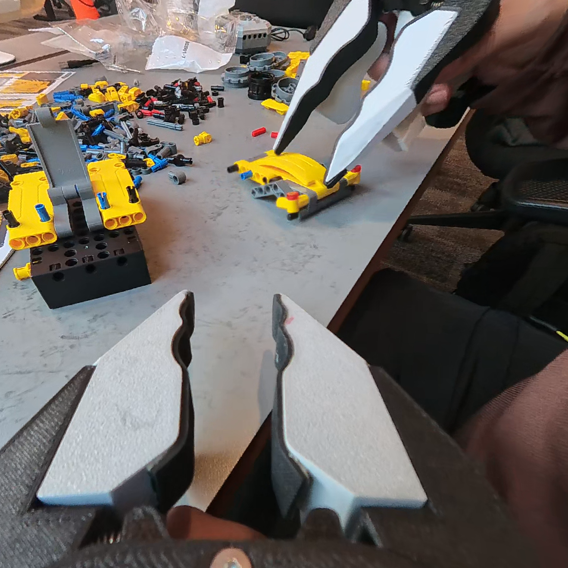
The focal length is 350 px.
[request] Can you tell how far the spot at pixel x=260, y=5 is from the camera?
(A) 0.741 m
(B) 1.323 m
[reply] (A) 0.741 m
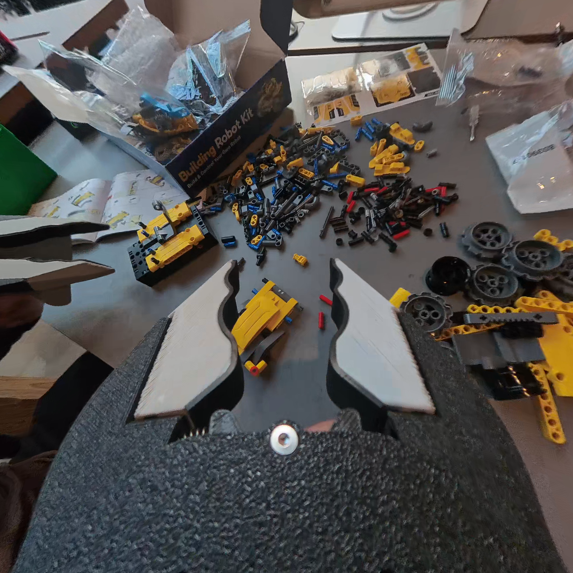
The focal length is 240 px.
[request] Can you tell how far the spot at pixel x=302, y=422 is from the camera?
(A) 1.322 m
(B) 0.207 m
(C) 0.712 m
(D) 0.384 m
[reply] (B) 0.207 m
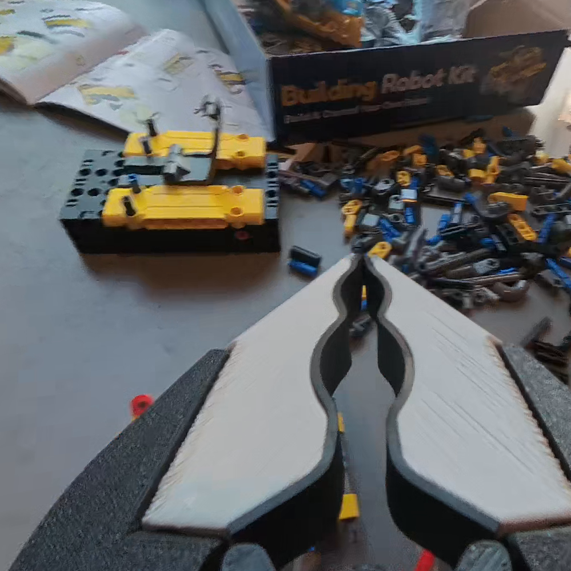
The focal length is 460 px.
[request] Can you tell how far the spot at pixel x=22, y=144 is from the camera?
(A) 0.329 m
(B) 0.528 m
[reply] (A) 0.329 m
